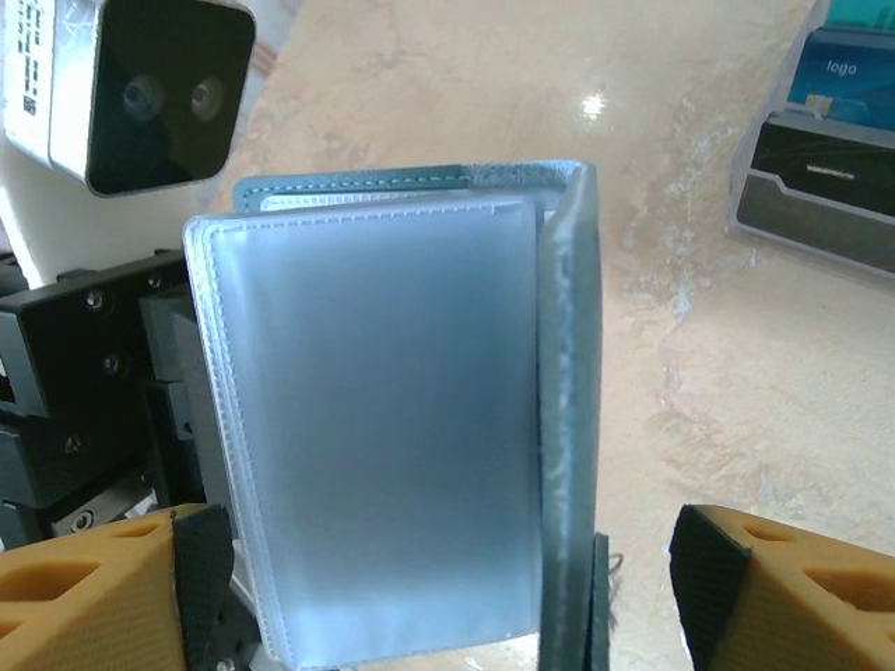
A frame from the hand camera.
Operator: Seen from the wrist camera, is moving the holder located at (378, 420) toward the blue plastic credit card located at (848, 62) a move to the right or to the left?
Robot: right
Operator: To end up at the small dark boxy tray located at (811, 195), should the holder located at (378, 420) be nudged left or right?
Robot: right
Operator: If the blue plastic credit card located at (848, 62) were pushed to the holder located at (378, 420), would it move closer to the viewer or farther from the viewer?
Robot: closer
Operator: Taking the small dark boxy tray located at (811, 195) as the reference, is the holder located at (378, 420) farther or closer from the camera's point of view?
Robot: closer
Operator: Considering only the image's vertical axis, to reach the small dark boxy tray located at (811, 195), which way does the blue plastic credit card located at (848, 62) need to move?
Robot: down
